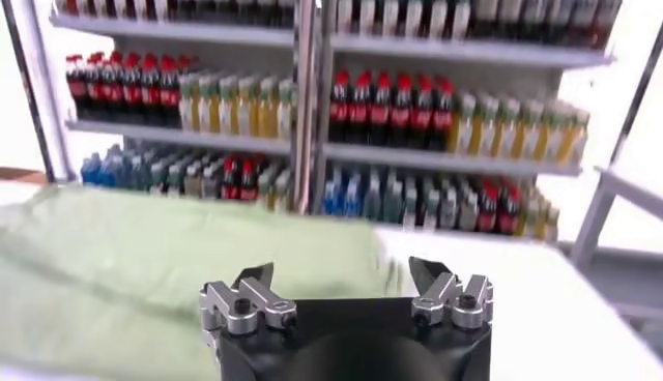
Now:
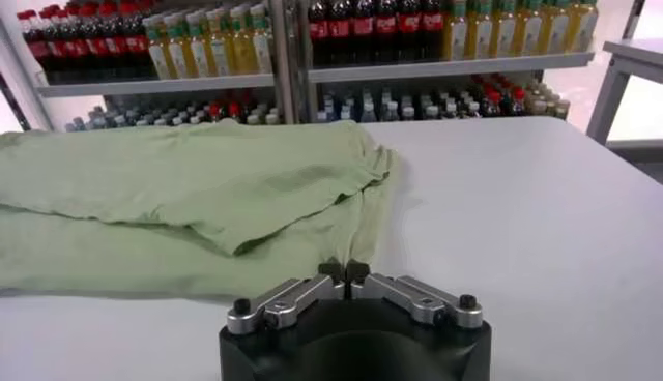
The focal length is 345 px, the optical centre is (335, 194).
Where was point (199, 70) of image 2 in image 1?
[221, 129]
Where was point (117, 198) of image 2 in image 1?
[149, 279]
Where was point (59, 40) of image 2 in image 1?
[99, 84]
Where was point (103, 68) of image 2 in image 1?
[132, 113]
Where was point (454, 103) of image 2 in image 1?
[454, 191]
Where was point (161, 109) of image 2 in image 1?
[176, 154]
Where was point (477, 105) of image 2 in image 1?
[475, 197]
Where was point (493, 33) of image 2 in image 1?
[496, 137]
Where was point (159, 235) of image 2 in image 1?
[188, 330]
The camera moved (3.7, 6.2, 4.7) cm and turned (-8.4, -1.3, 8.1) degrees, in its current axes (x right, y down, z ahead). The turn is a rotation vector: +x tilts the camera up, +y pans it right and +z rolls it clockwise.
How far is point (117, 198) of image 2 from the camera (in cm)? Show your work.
Same point in image 1: (149, 279)
Lens distortion: small
Without the rotation = (149, 279) rotated by (8.4, 1.3, -8.1) degrees = (174, 250)
Disparity in x = 174 - 117 = 57 px
Pixels from centre = 174 - 335 = -161 px
Depth = (focal length * move right - pixels from centre * move ahead) / disparity = (345 * 3.7 - (-161) * 4.7) / 57 = (1276.5 - (-756.7)) / 57 = 2033.2 / 57 = 35.7 cm
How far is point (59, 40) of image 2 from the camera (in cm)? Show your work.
Same point in image 1: (99, 84)
Lens distortion: small
Without the rotation = (99, 84) rotated by (8.4, 1.3, -8.1) degrees = (81, 64)
Disparity in y = 64 - 40 = 24 px
Pixels from centre = 64 - 194 = -130 px
Depth = (focal length * move down - pixels from centre * move ahead) / disparity = (345 * 6.2 - (-130) * 4.7) / 24 = (2139 - (-611)) / 24 = 2750 / 24 = 114.6 cm
